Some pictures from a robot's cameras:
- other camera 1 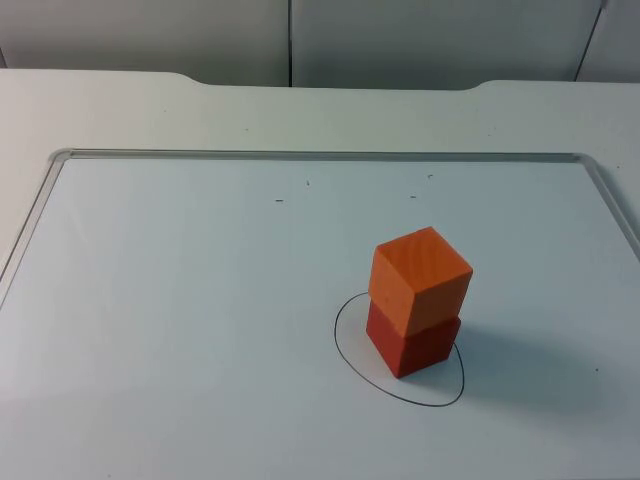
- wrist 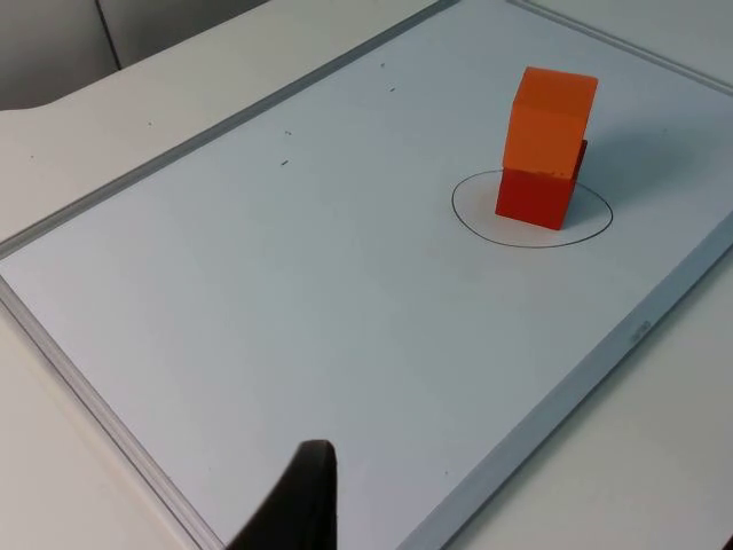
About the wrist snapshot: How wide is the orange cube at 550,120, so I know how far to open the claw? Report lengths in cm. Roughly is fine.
5
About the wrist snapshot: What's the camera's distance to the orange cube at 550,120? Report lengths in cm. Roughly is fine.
46
